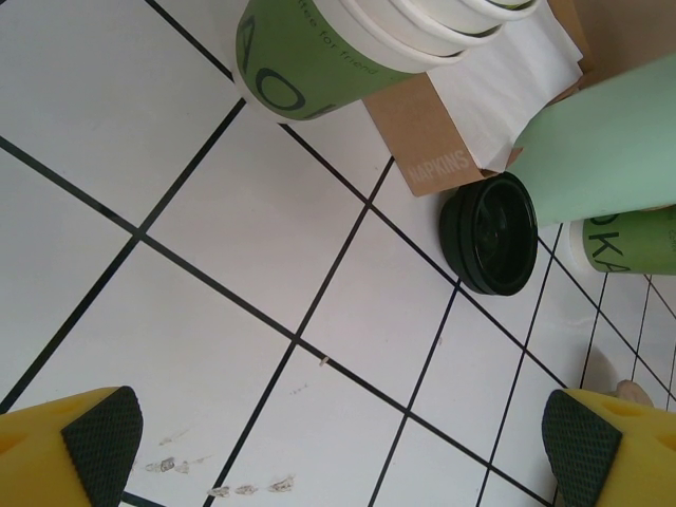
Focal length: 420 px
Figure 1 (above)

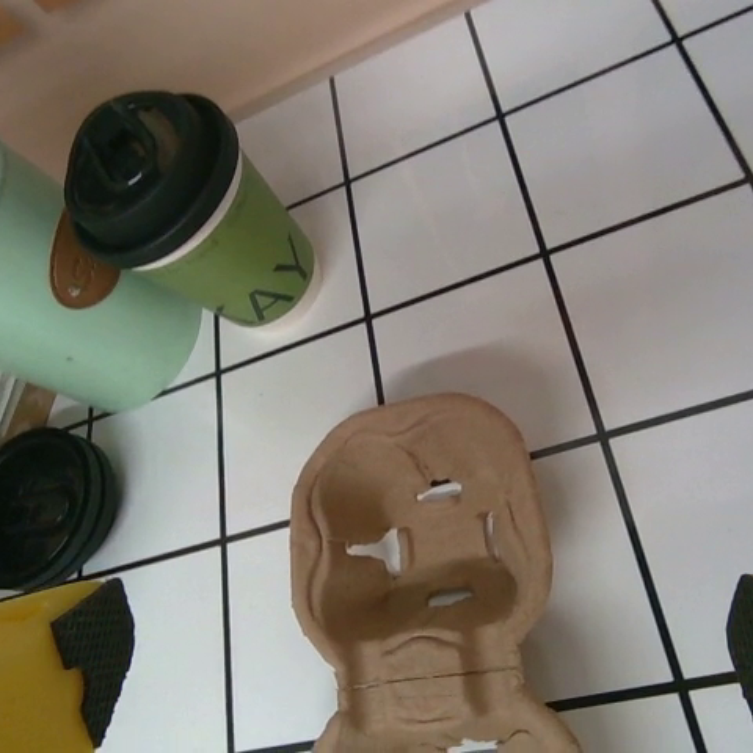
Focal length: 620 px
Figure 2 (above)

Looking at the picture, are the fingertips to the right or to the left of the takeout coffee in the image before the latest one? left
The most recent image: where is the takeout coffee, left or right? left
